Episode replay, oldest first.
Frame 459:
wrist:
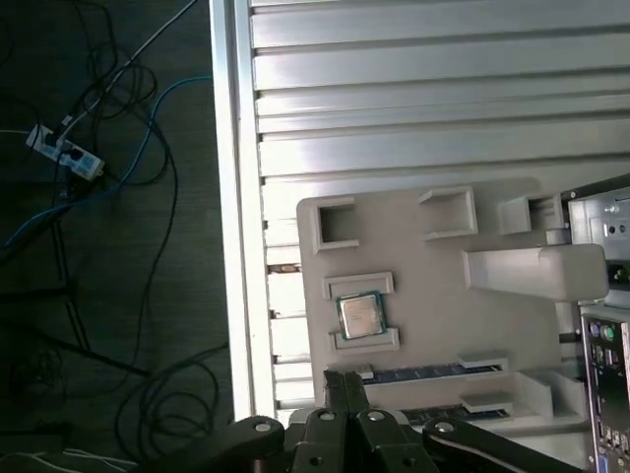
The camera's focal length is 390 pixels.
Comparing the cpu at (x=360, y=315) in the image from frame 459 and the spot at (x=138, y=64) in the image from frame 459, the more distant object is the spot at (x=138, y=64) in the image from frame 459.
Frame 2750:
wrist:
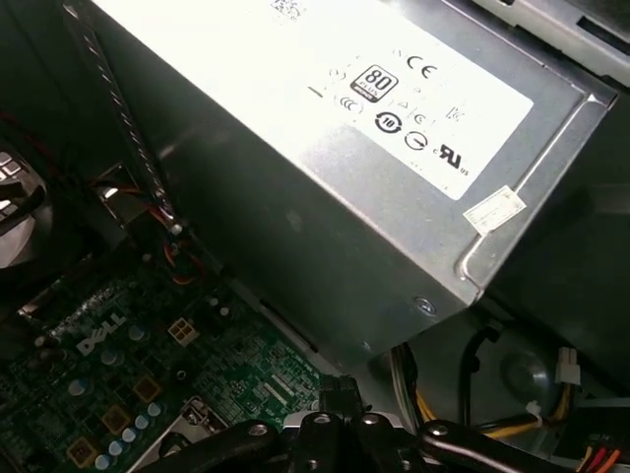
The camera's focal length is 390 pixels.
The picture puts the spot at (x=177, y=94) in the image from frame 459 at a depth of 47.1 inches.
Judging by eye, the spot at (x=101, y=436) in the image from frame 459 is 45.9 inches from the camera.
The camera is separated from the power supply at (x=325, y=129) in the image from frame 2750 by 3.7 inches.
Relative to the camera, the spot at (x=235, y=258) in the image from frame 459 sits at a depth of 13.7 inches.
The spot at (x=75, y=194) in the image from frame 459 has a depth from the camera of 45.5 inches.
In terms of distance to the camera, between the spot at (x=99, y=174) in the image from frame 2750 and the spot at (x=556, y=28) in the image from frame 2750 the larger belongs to the spot at (x=99, y=174) in the image from frame 2750.
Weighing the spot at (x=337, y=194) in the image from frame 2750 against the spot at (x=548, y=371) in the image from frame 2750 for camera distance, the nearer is the spot at (x=337, y=194) in the image from frame 2750.
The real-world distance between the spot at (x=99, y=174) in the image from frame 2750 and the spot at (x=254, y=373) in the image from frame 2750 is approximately 5.0 inches.
